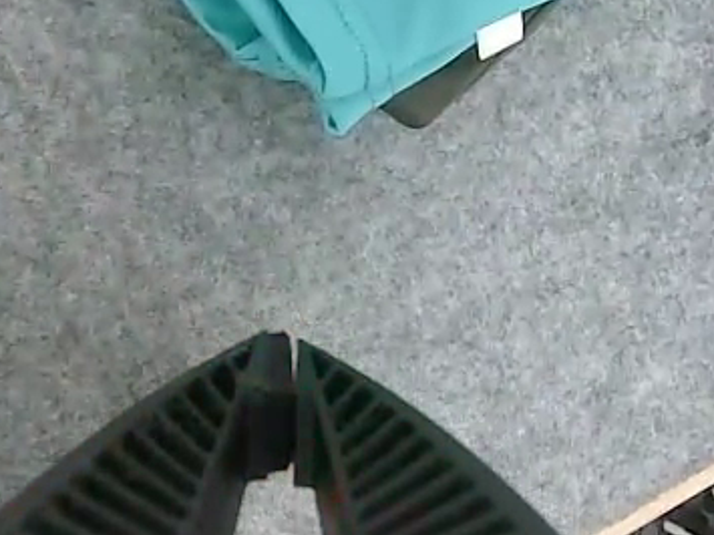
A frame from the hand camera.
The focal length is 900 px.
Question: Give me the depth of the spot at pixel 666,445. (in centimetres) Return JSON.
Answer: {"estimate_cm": 29.8}

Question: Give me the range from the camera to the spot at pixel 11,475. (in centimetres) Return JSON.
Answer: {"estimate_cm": 25.1}

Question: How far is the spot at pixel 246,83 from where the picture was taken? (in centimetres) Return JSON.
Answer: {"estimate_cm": 25.3}

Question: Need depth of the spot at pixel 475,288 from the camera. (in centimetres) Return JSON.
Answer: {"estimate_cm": 27.6}

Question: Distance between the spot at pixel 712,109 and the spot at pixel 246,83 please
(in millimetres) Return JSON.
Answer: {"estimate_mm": 148}

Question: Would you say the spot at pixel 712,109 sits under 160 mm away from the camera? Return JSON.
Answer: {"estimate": false}

